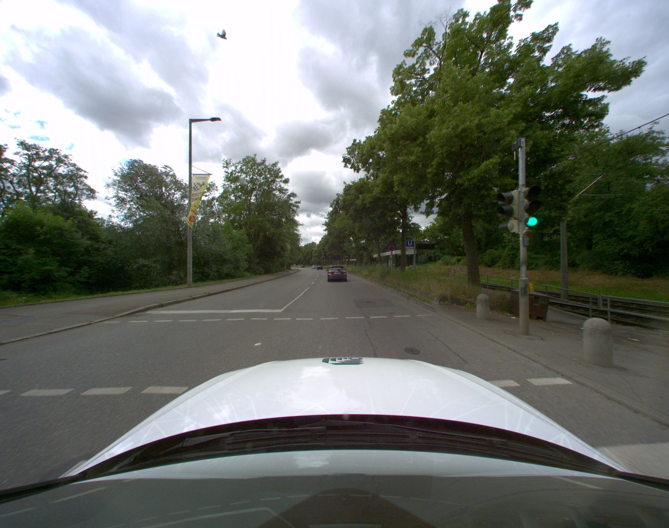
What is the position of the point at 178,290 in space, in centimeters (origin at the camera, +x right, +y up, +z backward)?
(-949, -165, -1483)

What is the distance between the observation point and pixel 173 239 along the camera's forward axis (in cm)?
1935

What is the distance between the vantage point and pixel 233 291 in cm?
1681

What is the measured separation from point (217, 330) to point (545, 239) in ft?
135

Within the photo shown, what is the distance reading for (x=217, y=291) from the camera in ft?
48.9

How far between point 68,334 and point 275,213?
109ft

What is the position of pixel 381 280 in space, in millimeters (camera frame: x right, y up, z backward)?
(3074, -1292, -18319)

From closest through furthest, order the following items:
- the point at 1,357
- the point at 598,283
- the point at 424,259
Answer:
the point at 1,357 → the point at 598,283 → the point at 424,259

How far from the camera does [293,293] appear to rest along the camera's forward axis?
1401 cm

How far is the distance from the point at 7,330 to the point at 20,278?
1443 cm

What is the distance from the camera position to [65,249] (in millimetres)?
17714

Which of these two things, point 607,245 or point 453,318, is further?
point 607,245

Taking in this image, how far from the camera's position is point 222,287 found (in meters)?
18.0

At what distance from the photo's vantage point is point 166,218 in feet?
63.2

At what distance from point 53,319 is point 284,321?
685cm

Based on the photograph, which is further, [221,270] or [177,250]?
[221,270]

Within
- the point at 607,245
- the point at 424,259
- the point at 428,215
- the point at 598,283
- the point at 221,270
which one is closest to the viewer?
the point at 428,215

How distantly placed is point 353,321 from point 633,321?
11091 millimetres

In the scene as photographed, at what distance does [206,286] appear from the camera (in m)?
17.6

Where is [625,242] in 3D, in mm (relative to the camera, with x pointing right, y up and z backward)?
(20192, 1398, -17673)

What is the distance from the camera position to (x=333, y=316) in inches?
298

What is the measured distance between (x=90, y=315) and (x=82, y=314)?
385mm

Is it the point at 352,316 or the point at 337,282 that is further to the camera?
the point at 337,282
